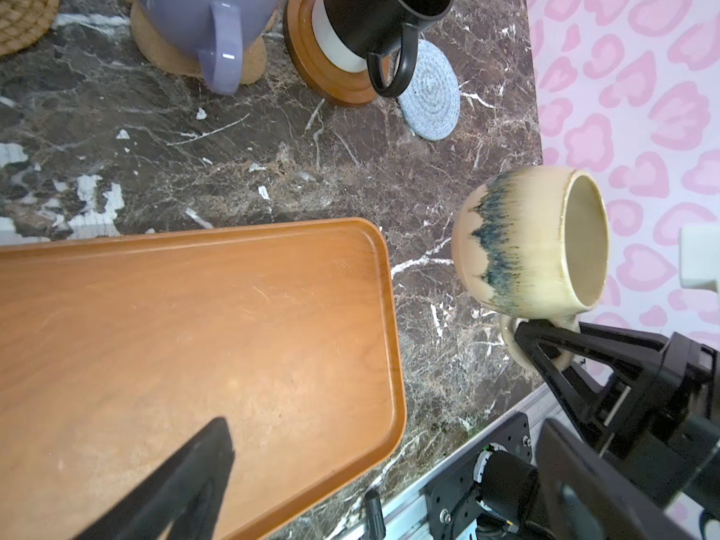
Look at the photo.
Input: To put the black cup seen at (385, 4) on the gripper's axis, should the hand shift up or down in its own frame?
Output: up
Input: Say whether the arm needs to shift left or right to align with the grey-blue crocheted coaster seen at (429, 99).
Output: right
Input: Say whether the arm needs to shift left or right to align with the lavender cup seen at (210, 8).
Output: left
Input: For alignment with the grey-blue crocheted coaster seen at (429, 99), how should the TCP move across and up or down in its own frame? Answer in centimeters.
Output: 6.2 right / 6.9 up
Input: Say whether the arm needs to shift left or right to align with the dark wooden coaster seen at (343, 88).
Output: left
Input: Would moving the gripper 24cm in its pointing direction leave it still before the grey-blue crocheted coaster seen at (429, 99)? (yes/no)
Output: Yes
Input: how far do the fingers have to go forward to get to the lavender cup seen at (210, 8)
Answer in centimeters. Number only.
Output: 15.7
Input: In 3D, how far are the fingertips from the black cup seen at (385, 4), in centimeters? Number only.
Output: 24.9
